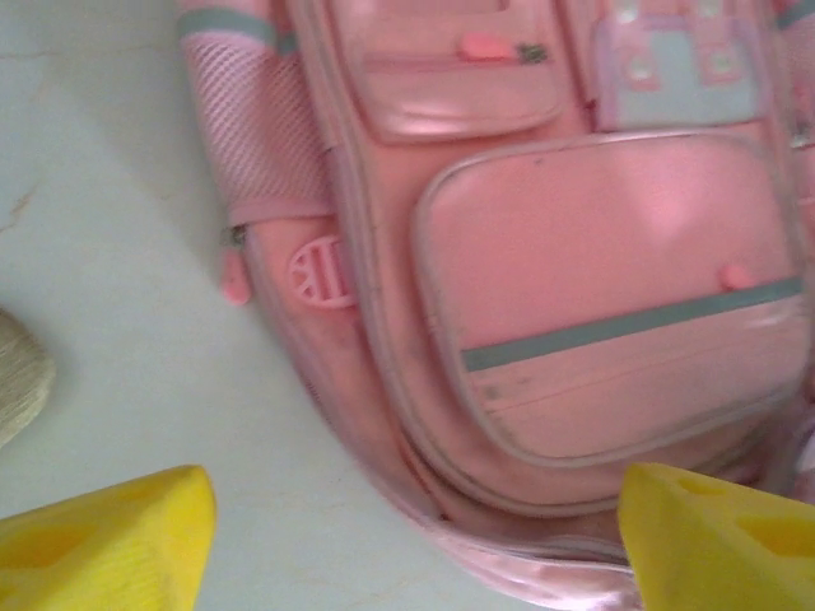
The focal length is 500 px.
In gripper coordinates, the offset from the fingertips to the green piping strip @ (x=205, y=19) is 0.08 m left, 0.09 m up and 0.16 m forward.
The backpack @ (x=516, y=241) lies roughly 0.15 m from the fingertips.
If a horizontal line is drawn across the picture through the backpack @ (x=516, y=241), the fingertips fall below it.
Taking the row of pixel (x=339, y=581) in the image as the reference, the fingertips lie above it.
